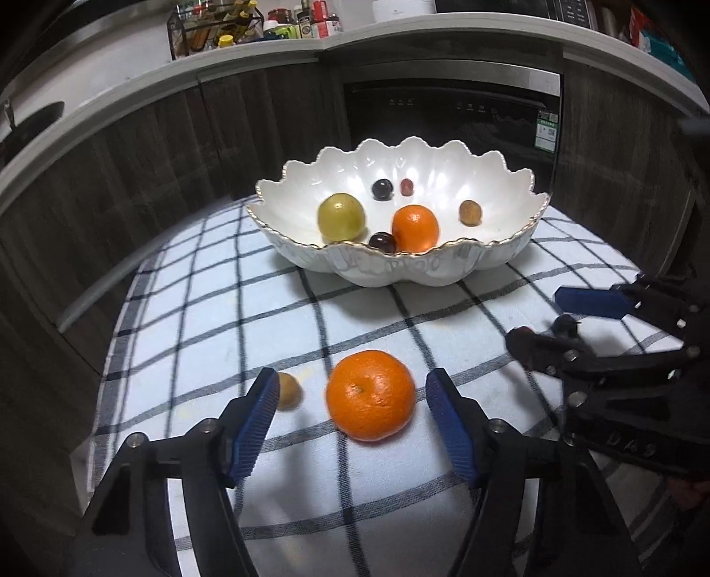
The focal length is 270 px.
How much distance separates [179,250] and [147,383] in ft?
0.708

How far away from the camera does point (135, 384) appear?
0.168 metres

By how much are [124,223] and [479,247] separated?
2.213 ft

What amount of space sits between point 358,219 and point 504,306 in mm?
151

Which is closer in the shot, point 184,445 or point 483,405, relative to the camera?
point 184,445

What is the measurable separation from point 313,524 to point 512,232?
267 millimetres

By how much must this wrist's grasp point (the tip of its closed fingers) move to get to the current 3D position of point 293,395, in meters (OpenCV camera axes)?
(-0.034, 0.019, 0.019)

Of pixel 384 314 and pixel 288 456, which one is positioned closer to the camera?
pixel 288 456

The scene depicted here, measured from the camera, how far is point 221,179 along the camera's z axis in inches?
22.73

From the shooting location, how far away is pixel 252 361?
18.1 centimetres

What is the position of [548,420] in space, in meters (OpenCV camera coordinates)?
(0.116, 0.070, 0.119)

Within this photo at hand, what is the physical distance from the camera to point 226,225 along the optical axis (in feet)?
1.147

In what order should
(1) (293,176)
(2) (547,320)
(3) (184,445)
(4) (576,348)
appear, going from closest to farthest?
1. (3) (184,445)
2. (4) (576,348)
3. (2) (547,320)
4. (1) (293,176)

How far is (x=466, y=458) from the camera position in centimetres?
6.6

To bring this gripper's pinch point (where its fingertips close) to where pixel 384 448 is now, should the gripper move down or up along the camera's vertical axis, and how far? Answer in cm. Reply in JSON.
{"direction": "down", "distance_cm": 4.3}

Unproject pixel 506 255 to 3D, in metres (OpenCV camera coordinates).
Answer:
(0.110, -0.033, 0.170)

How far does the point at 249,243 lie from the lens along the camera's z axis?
0.303m

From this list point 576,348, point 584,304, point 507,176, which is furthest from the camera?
point 507,176

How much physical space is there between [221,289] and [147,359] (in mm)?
101

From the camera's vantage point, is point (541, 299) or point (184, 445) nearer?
point (184, 445)

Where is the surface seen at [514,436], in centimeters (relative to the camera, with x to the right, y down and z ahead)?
(4.9, 4.1, 6.4)

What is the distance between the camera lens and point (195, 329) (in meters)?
0.209

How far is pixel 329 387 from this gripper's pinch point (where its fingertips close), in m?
0.014

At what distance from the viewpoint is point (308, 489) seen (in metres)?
0.116

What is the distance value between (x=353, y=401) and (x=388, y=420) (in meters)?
0.019

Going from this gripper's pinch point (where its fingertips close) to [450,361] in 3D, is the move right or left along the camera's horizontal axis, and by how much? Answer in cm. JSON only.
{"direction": "right", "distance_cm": 6.3}

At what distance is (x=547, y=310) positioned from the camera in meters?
0.178
